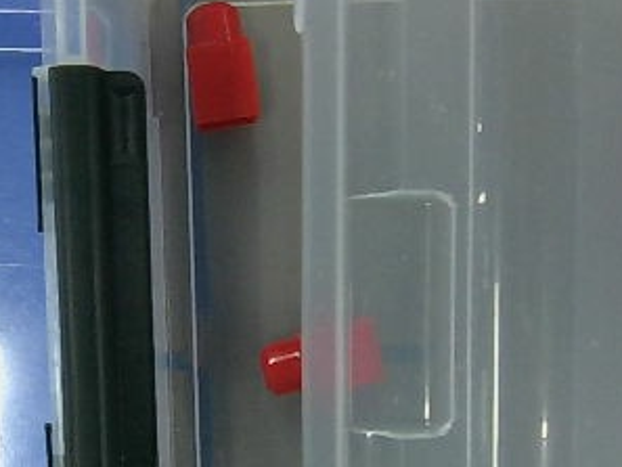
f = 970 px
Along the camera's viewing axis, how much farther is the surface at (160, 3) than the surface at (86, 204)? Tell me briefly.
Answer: Approximately 6.8 inches.
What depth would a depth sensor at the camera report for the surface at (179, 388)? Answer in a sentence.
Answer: The depth is 19.4 inches.
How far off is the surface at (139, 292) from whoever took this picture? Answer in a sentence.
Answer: I'd say 13.0 inches.
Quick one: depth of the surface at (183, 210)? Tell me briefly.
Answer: Maybe 19.5 inches.
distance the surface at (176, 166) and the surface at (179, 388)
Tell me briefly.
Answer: Just about 4.5 inches.
